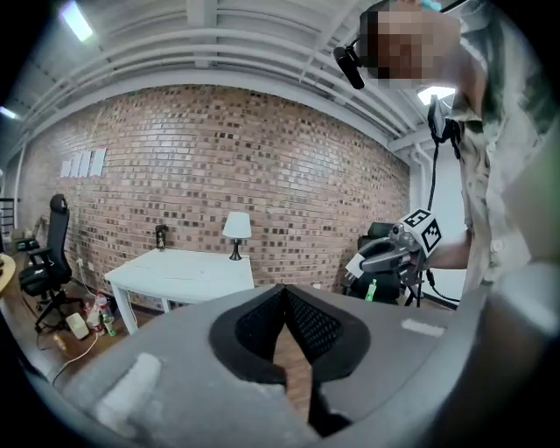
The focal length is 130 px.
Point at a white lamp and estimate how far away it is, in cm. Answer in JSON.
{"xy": [238, 224], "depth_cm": 88.8}
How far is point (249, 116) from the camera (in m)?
1.020
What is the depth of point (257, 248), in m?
1.117
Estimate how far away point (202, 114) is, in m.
0.885
